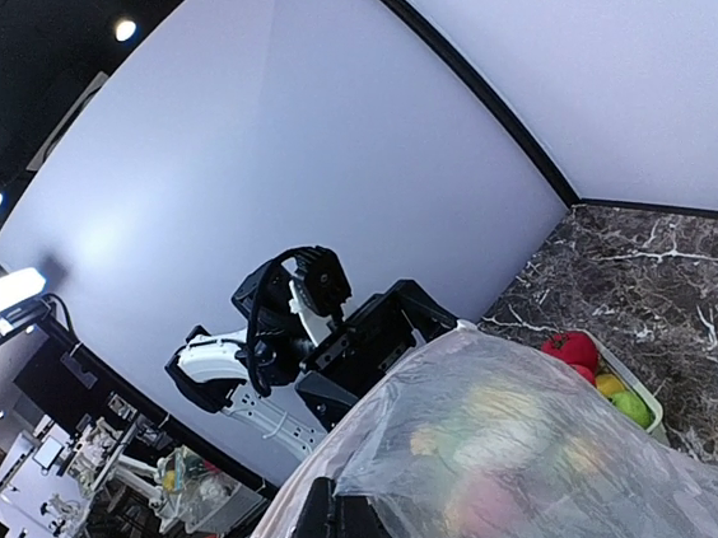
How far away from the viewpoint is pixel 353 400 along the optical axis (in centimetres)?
30.5

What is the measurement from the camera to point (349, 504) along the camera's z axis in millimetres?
79

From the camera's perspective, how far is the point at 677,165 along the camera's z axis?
585mm

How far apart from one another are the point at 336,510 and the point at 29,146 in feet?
13.52

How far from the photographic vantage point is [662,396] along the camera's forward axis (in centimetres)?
45.6

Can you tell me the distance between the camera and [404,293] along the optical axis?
37.4cm

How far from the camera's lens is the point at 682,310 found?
510mm

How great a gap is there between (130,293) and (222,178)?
11.91 inches

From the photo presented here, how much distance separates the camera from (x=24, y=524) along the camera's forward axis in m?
2.58

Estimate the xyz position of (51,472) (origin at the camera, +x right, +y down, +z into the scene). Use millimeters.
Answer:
(-2877, 1930, 3080)

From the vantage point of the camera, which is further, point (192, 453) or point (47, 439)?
point (47, 439)

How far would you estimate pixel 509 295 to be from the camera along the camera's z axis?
0.91 m

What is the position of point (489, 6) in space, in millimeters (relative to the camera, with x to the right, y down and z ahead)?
(236, -462, 654)

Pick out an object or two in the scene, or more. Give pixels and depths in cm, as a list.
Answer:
- basket (632, 384): 42.7 cm

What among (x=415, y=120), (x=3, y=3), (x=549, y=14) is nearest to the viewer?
(x=549, y=14)

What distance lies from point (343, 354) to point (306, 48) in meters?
0.69

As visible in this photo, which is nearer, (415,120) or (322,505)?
(322,505)

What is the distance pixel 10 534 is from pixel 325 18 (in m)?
3.96
